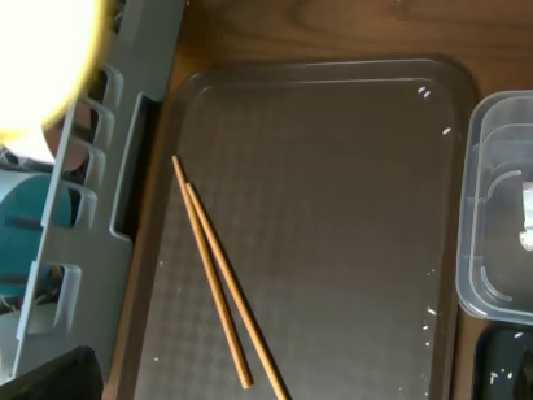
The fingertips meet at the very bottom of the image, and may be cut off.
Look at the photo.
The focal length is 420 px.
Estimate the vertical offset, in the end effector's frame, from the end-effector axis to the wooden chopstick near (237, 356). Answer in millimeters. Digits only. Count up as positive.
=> -186
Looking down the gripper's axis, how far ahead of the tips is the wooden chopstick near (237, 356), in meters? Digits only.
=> 0.224
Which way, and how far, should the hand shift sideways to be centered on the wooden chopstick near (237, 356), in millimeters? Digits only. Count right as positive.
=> -59
